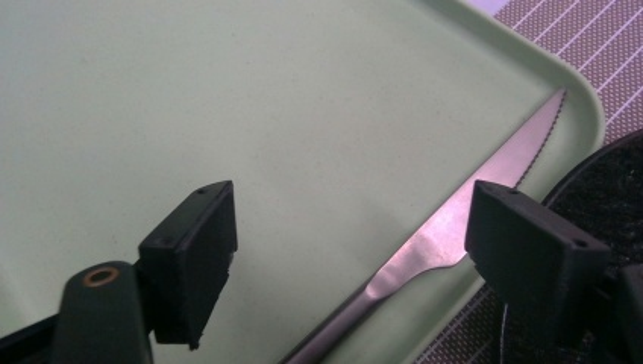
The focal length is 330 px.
- From where the camera stands, is the surface at x=393, y=254 or the surface at x=543, y=299 closer?
- In the depth comparison of the surface at x=393, y=254 and the surface at x=543, y=299, the closer one is the surface at x=543, y=299.
- How far from the camera would you say the surface at x=567, y=72 is?
- Along the camera's viewing axis, the surface at x=567, y=72 is 15 centimeters out.
- I'd like the distance from the camera to the surface at x=102, y=231.
- The camera sees the surface at x=102, y=231 at a depth of 17 centimeters.
- Is the surface at x=349, y=222 in excess of 28 centimeters from the lens?
- No.
